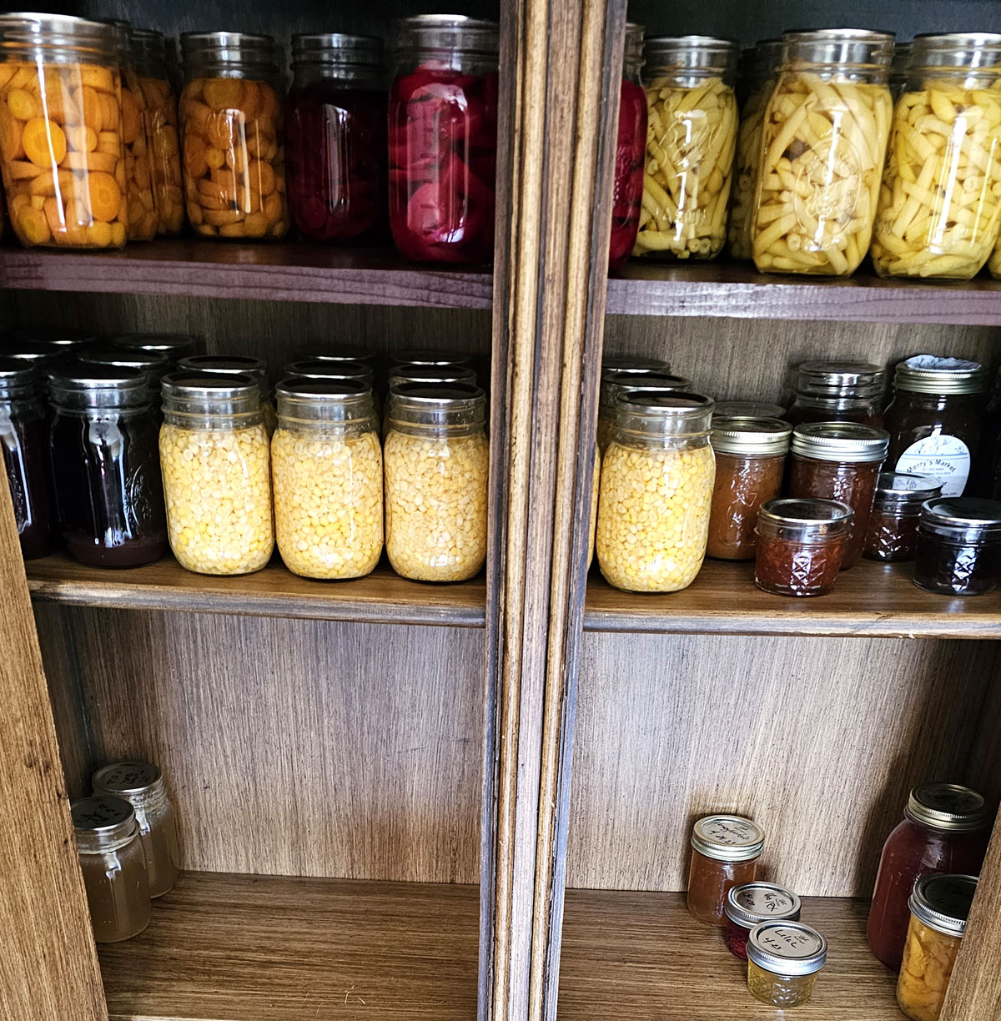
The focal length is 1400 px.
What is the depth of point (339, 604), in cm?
107.0
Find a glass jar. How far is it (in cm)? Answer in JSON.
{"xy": [822, 153], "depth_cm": 101.3}
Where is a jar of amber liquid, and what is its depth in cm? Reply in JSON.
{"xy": [744, 481], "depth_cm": 115.9}
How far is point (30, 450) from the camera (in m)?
1.103
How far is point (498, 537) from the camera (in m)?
1.031
